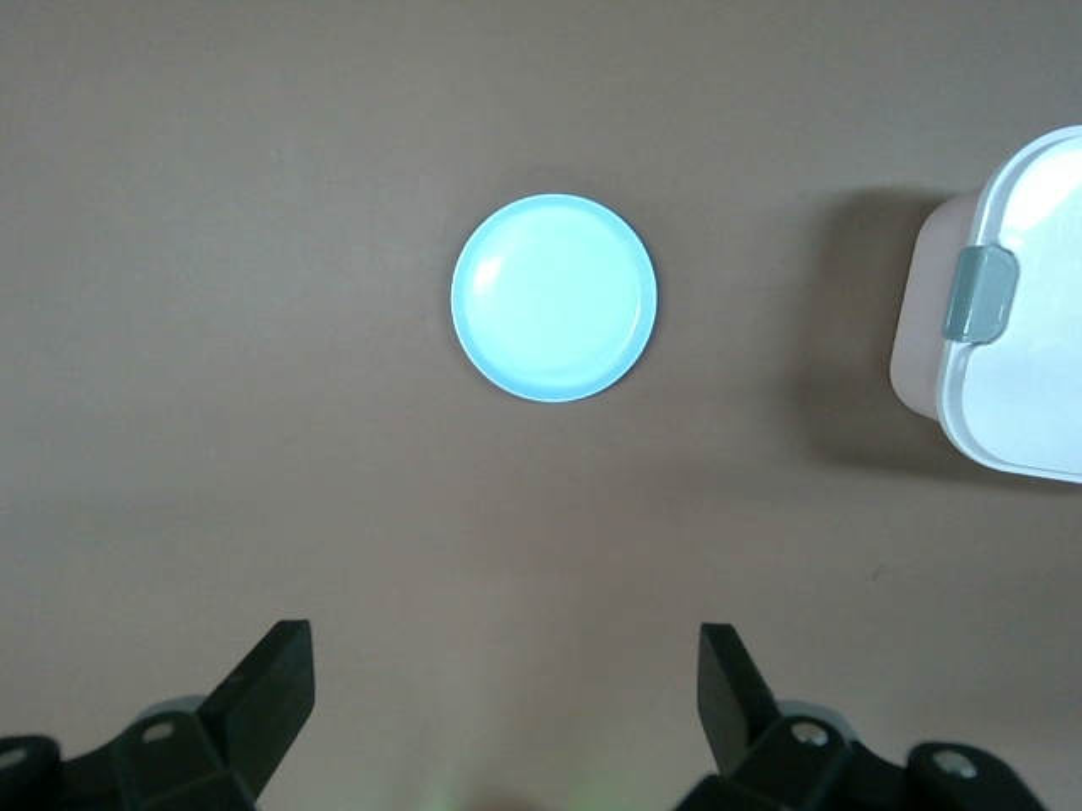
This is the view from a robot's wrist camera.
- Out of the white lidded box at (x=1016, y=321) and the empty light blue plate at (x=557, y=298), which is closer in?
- The white lidded box.
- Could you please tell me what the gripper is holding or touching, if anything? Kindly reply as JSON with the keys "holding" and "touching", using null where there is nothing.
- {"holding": null, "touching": null}
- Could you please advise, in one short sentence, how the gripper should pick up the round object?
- Grip it gently by the rim and keep it level as you lift.
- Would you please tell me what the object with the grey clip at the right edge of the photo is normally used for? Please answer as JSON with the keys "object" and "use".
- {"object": "lidded container", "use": "storing or carrying things such as food"}
